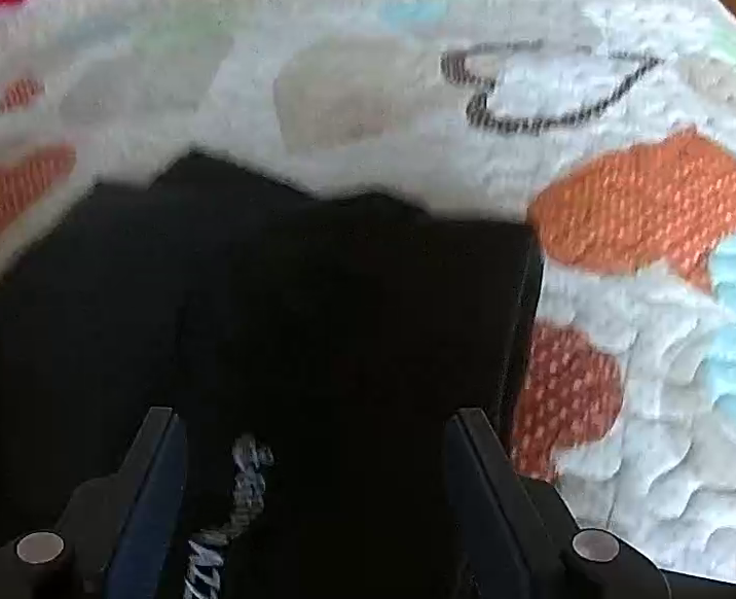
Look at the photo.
(1) Compare point [147, 567] with point [327, 487]: which one is closer to the camera?
Solution: point [147, 567]
(2) Length of the straight line joining point [311, 360] and point [147, 567]? A rough figure will do.
Solution: around 87 millimetres
(3) Which of point [323, 35] or point [280, 473] is the shorter distance from the camera?
Solution: point [280, 473]
(4) Give me the range from the camera to point [647, 578]. A rough figure will do.
Solution: around 71 millimetres
(5) Give the depth of point [311, 360] relative to the camera. A rough figure will do.
Solution: around 167 millimetres
(6) Could you estimate how far point [232, 345] is from the camera? A rough figure will do.
Solution: around 172 millimetres
